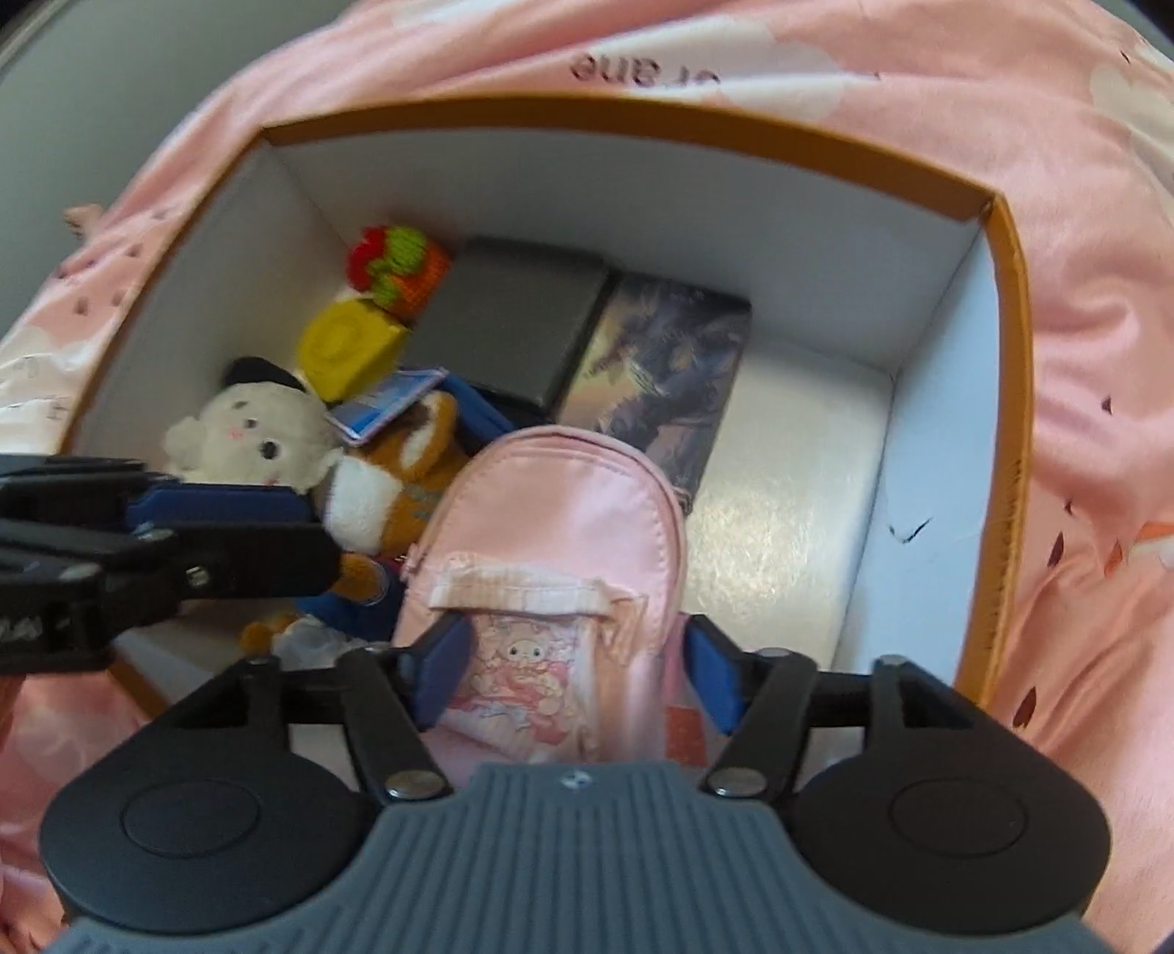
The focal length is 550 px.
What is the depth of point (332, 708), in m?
0.077
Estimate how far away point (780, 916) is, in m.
0.038
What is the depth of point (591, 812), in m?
0.052
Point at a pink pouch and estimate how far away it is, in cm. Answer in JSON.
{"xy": [556, 538], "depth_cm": 14.2}
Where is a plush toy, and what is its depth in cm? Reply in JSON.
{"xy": [397, 266], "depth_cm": 21.4}
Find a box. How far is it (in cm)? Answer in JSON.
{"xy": [858, 518], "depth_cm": 19.4}
